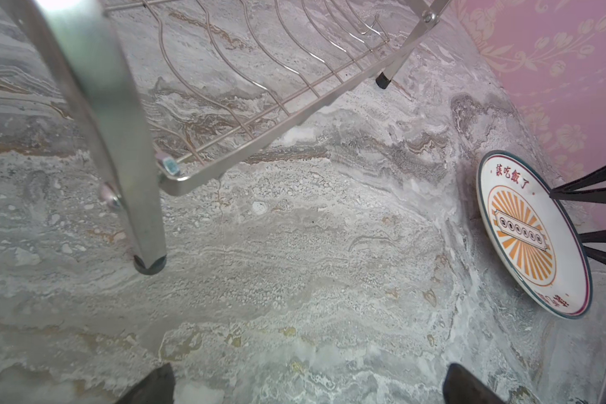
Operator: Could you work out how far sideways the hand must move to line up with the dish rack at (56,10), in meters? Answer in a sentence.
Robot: For the fingers to line up with the dish rack at (56,10), the hand should shift 0.044 m left.
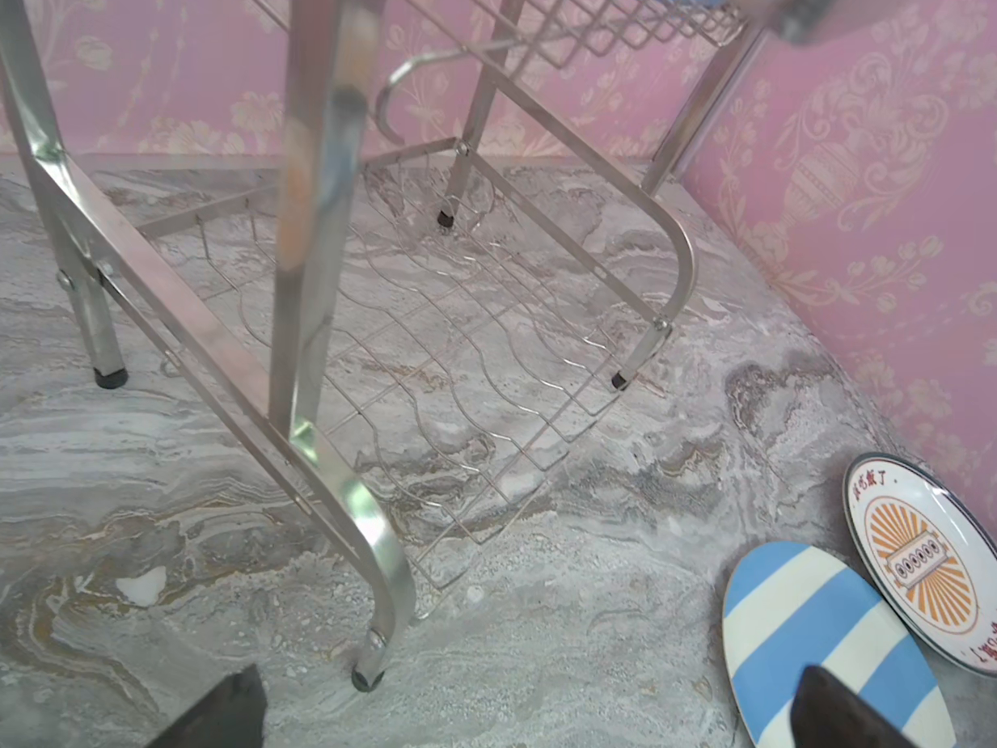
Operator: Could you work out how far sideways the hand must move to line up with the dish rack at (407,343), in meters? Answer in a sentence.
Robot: For the fingers to line up with the dish rack at (407,343), the hand should shift 0.097 m left.
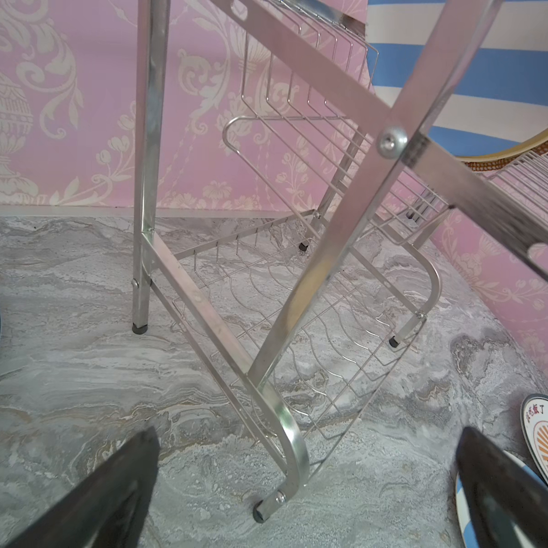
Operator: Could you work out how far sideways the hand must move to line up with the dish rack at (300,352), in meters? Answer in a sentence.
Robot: For the fingers to line up with the dish rack at (300,352), the hand should shift 0.011 m left.
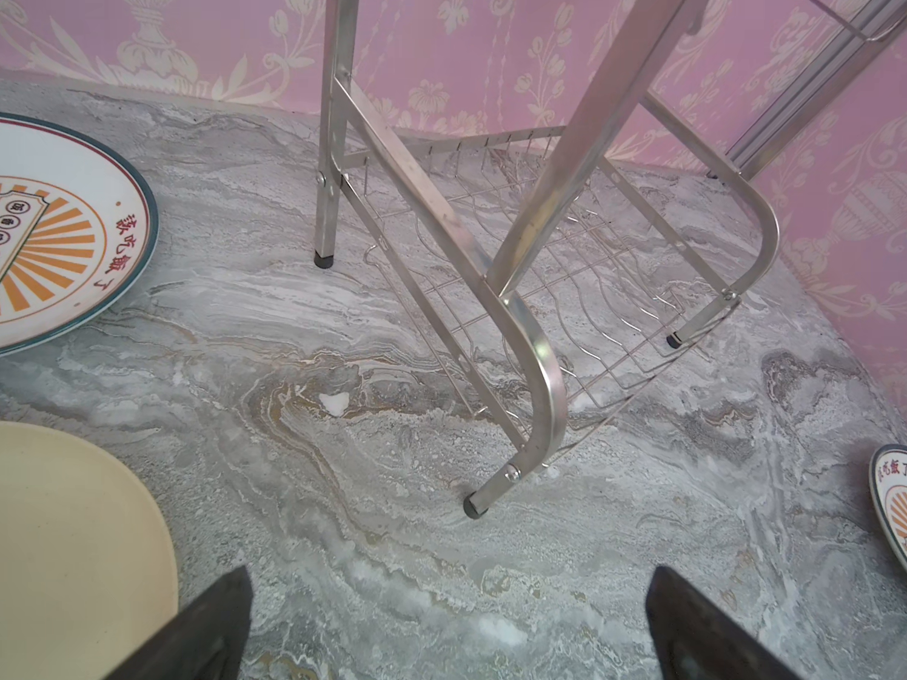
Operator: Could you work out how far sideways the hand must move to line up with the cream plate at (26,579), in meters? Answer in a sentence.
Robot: For the fingers to line up with the cream plate at (26,579), the hand should shift 0.206 m left.
